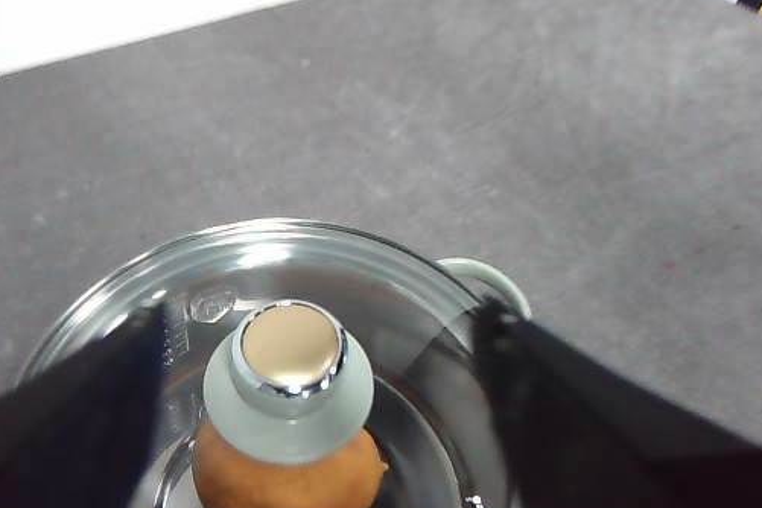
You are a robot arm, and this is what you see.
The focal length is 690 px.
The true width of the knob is 6.3 centimetres.
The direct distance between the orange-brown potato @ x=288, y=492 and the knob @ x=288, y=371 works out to 7.0 centimetres.
